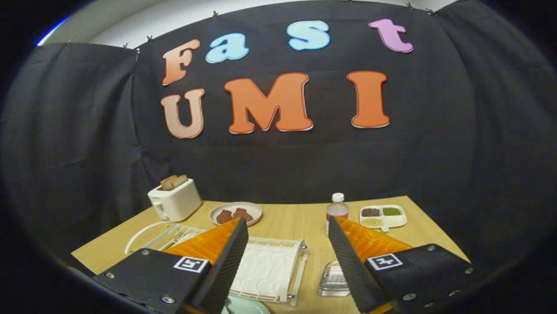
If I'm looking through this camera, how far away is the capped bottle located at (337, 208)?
0.486 metres
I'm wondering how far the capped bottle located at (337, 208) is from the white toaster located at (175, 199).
0.558 metres
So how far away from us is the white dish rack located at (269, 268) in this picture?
0.414 metres
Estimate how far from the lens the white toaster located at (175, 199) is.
0.654 metres
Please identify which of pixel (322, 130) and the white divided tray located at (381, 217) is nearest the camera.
the white divided tray located at (381, 217)
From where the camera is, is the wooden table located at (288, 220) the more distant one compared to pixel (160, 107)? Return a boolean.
false
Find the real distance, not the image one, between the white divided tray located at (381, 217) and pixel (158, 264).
0.660 metres
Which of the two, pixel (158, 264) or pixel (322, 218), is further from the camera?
pixel (322, 218)
